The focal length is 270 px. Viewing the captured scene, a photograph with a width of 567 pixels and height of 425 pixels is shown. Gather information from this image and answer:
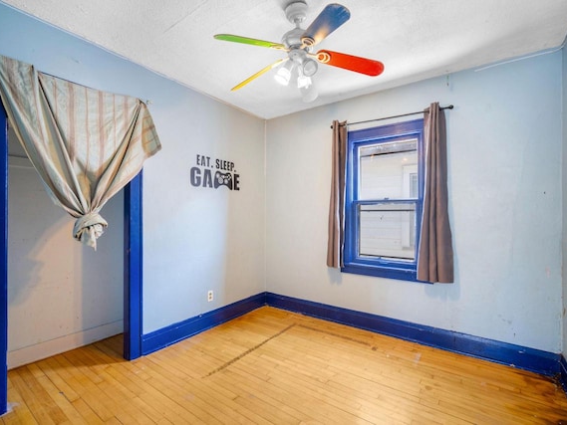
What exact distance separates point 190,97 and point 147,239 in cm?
162

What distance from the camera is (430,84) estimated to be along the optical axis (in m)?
2.72

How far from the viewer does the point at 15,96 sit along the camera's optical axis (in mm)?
1844

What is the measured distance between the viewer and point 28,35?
194cm

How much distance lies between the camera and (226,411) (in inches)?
71.5

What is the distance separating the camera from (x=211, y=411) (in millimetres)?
1819

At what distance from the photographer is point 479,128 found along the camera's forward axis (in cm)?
247

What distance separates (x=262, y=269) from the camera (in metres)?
3.95

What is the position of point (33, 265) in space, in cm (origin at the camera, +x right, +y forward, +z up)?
(-231, 252, -49)

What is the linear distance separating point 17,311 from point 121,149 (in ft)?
5.58

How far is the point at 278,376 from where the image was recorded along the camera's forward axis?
220cm

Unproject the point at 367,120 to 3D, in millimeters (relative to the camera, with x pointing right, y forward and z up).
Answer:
(985, 3102, 1076)

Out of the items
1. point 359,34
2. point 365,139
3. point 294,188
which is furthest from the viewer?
point 294,188

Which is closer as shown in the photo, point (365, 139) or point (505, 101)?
point (505, 101)

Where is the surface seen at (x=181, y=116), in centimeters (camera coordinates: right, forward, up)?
(-110, 290, 103)

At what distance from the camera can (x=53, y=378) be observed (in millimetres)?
2183

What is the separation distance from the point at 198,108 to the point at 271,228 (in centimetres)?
185

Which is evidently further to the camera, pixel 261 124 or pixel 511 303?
pixel 261 124

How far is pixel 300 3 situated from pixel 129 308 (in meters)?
2.78

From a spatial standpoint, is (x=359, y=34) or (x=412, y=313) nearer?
(x=359, y=34)

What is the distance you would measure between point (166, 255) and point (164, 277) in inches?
8.7

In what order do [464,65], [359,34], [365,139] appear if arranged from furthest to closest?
[365,139], [464,65], [359,34]

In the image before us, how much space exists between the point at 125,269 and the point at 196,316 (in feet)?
3.15
